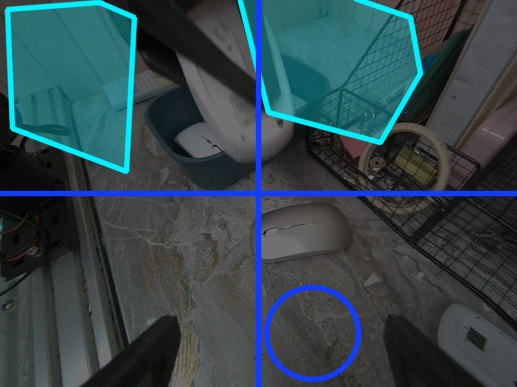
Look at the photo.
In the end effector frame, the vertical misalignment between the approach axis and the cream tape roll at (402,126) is 1.7 inches up.
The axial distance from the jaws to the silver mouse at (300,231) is 5.5 inches.
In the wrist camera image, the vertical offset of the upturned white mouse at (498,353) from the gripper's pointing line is 3.6 inches down.
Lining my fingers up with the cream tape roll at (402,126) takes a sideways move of 5.0 inches right.
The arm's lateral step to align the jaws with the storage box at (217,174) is 3.3 inches left.
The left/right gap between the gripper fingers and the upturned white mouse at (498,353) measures 6.5 inches right.
